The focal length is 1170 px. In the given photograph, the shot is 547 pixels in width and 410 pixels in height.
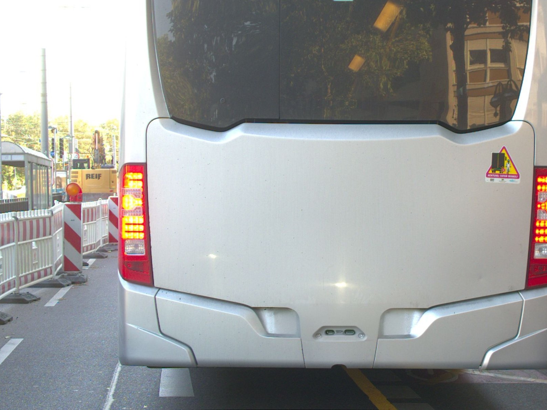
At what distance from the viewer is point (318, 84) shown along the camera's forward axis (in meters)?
6.43

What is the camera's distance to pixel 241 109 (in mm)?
6484

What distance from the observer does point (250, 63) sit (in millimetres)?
6462

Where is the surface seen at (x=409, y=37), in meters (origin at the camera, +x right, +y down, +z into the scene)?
(0.75, -0.92, 6.48)

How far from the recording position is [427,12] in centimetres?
643

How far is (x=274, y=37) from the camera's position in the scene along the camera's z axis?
647 cm

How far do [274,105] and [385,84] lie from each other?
2.04 feet

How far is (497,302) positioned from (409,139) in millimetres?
1021

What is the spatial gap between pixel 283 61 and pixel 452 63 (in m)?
0.93

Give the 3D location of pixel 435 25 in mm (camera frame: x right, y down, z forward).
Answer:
(896, -989, 6480)

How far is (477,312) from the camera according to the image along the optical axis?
6.50m

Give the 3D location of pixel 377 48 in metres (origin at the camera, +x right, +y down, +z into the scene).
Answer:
(0.57, -0.85, 6.42)

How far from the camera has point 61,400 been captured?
26.6ft

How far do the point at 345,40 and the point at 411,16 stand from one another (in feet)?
1.27

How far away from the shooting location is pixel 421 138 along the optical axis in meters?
6.43

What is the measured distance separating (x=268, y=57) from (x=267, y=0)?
1.06ft

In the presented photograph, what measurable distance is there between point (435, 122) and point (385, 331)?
1.19 m

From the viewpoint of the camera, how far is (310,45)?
6.54 meters
